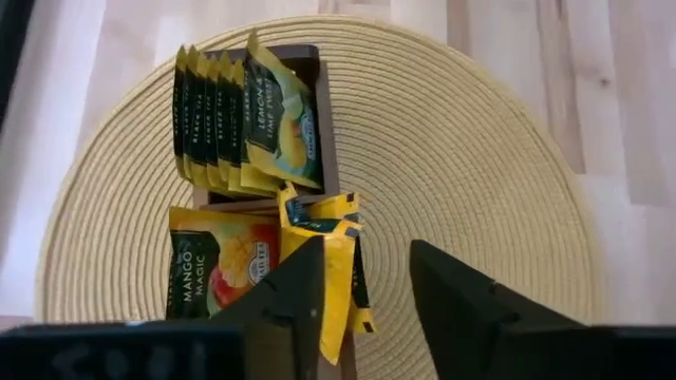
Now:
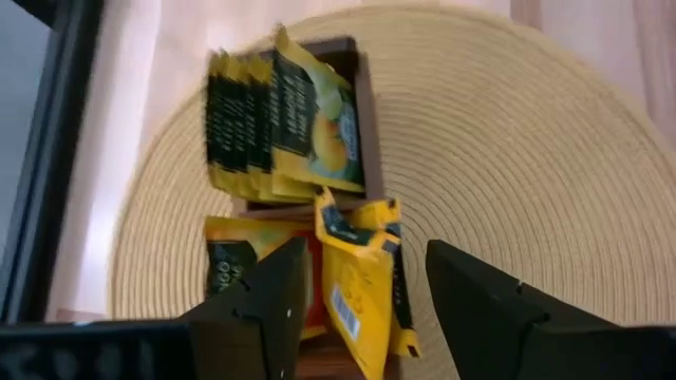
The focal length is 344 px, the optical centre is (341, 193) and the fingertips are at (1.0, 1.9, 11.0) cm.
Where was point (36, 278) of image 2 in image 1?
out of view
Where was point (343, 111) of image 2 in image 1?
[304, 113]
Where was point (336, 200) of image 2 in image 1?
[298, 194]
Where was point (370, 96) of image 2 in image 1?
[327, 101]
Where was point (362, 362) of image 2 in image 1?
[322, 342]
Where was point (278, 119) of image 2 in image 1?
[249, 117]
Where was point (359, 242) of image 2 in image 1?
[323, 230]
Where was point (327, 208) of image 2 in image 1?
[290, 201]
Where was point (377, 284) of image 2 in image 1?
[339, 267]
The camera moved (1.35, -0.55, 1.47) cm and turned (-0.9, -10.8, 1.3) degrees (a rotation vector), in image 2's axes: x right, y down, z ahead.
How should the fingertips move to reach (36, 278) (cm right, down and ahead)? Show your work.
Match in image 1: out of view, so can't triangulate
Depth ≈ 23.9 cm
Right of the camera ≈ -21.5 cm
Down from the camera ≈ 6.0 cm
Offset = (right, down, depth) − fingertips = (-21.5, 6.0, 23.9) − (1.0, 1.9, 11.0) = (-22.5, 4.1, 12.9) cm
Between the fingers? no
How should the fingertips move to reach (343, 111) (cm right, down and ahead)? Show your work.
Match in image 1: (304, 113)
Lens distortion: small
With the camera's turn undone = (304, 113) rotated by (0.9, 10.8, -1.3) degrees = (367, 108)
Shift in x = 367 − 343 = 24 px
Pixels from centre = 367 − 341 = 26 px
Depth = (focal length × move right − pixels from centre × move ahead) ÷ shift = (344 × 1.35 − 26 × 1.47) ÷ 24 = (464.4 − 38.22) ÷ 24 = 426.18 ÷ 24 = 17.8 cm
Right of the camera = (x − centre x) × depth ÷ focal length = (343 − 341) × 17.8 ÷ 344 = 0.1 cm
Down from the camera = (y − centre y) × depth ÷ focal length = (111 − 193) × 17.8 ÷ 344 = -4.2 cm
Offset = (right, down, depth) − fingertips = (0.1, -4.2, 17.8) − (1.0, 1.9, 11.0) = (-0.9, -6.1, 6.8) cm
Between the fingers? no
